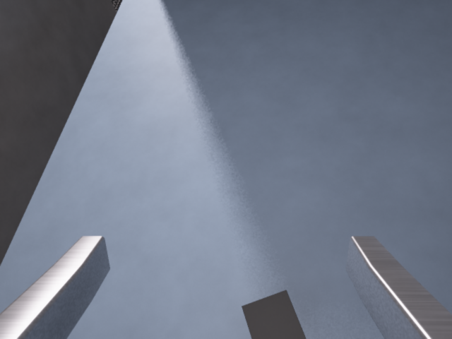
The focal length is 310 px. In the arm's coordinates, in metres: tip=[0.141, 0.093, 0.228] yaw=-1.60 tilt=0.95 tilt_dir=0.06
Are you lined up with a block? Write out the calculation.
Block: at (272, 318)
Spot straight below the gripper: (256, 320)
Gap right in the image ≈ 0.015 m
Gap up in the image ≈ 0.001 m
Image right, in the arm's axes = (cos(yaw), sin(yaw)) = (cos(-1.60), sin(-1.60)) = (-0.029, -1.000)
Image up, in the arm's axes = (-sin(yaw), cos(yaw)) = (1.000, -0.029)
Move = gap right * image right + gap up * image up = 0.015 * (-0.029, -1.000) + 0.001 * (1.000, -0.029) = (0.001, -0.015) m
Target = tip + move = (0.141, 0.093) + (0.001, -0.015) = (0.142, 0.078) m
Distance to move = sqrt(0.001^2 + (-0.015)^2) = 0.015 m
Lined up (within 0.02 m)? 0.015 < 0.02, so yes
